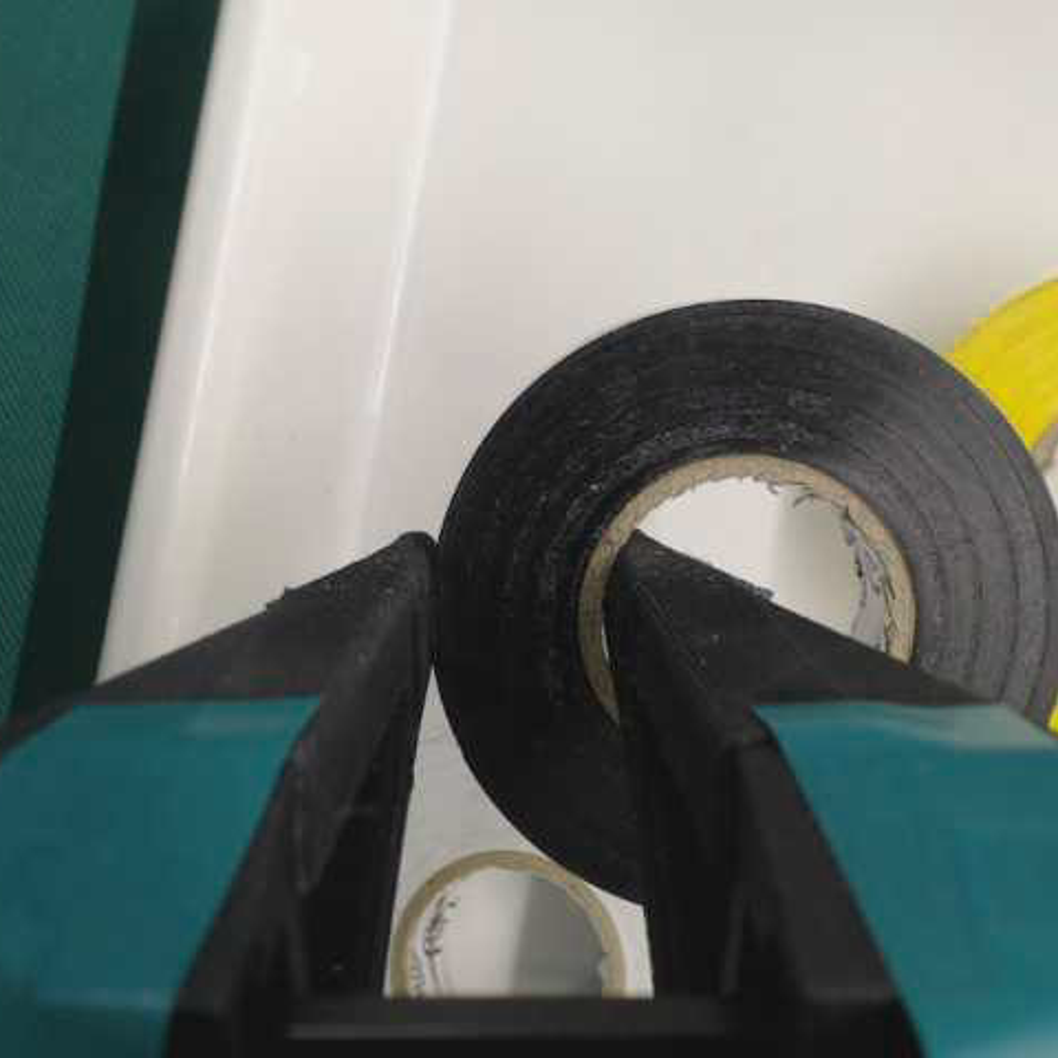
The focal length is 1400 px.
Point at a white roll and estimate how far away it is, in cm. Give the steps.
Pixel: (508, 951)
Opposite edges: (404, 924), (611, 924)
Apparent size = 611 - 404 = 207 px
Actual size ≈ 3.2 cm
Depth = focal length × actual size / apparent size = 1400 × 3.2 / 207 = 21.6 cm
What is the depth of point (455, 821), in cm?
21.8
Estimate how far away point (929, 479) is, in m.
0.134
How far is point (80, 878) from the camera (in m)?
0.074
